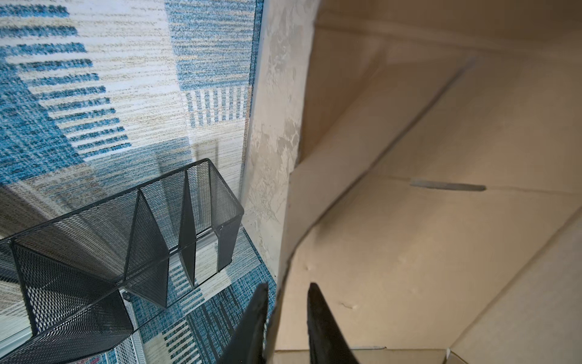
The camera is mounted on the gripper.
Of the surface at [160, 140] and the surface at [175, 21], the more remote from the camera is the surface at [160, 140].
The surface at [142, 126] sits 30.9cm from the camera.
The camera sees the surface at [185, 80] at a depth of 29.5cm.
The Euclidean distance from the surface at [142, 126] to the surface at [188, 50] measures 12.9cm.
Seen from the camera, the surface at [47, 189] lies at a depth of 29.0cm.
